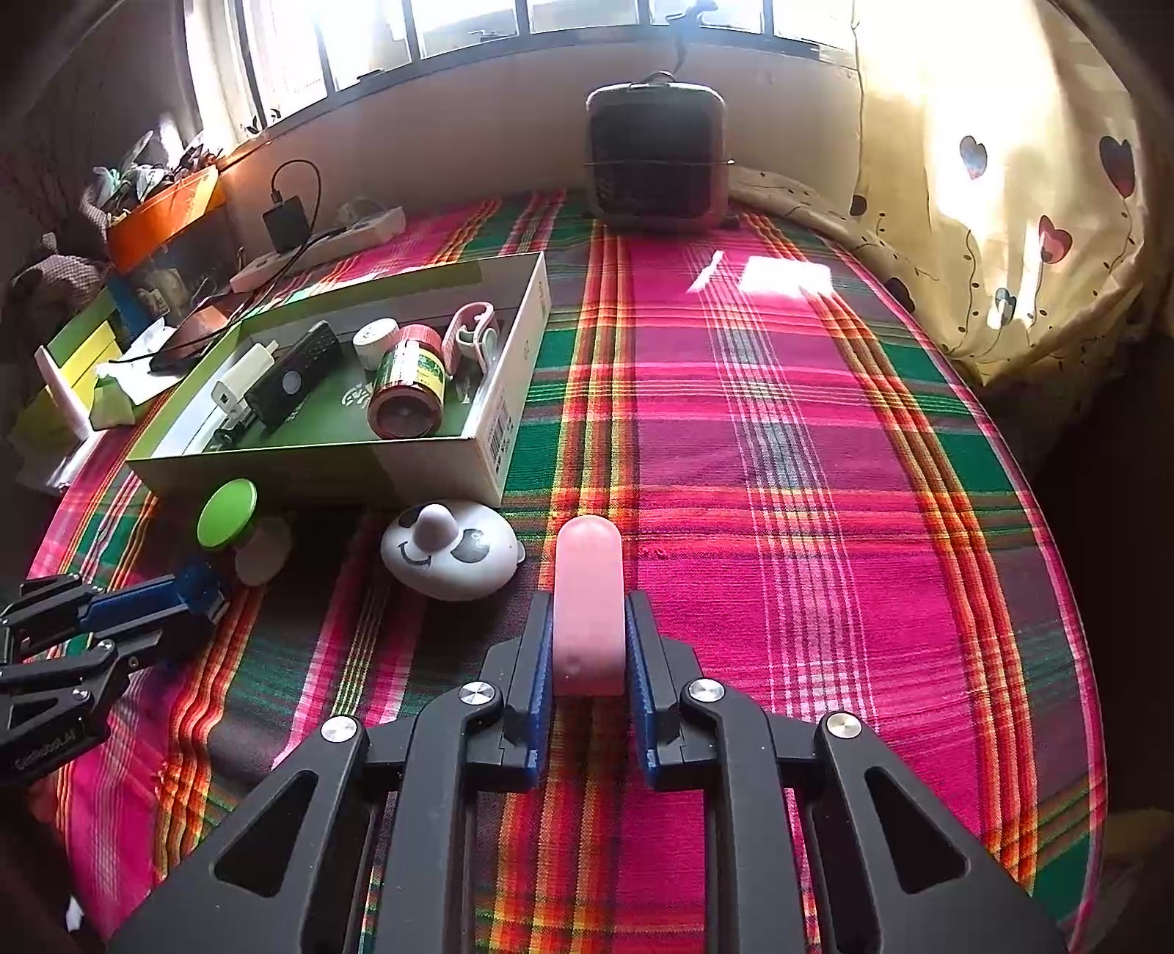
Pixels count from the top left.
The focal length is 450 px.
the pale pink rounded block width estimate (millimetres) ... 17
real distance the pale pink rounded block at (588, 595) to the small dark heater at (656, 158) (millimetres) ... 331
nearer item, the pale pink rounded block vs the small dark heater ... pale pink rounded block
